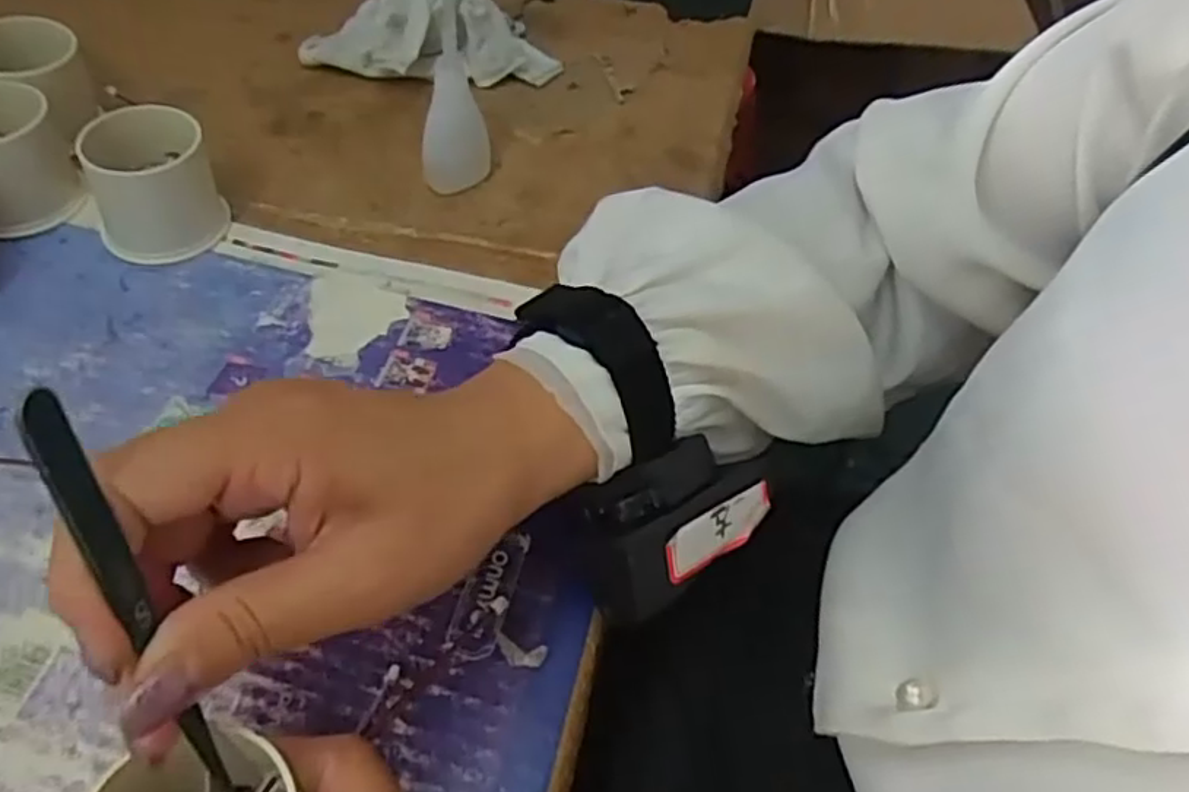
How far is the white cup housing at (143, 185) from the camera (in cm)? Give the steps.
Endpoints: (126, 105), (177, 263)
Physical size ≈ 7.6 cm
Apparent size = √((177 − 126)² + (263 − 105)²) = 166 px
Focal length ≈ 850 px
Distance from the camera = focal length × physical size / apparent size = 850 × 7.6 / 166 = 38.9 cm
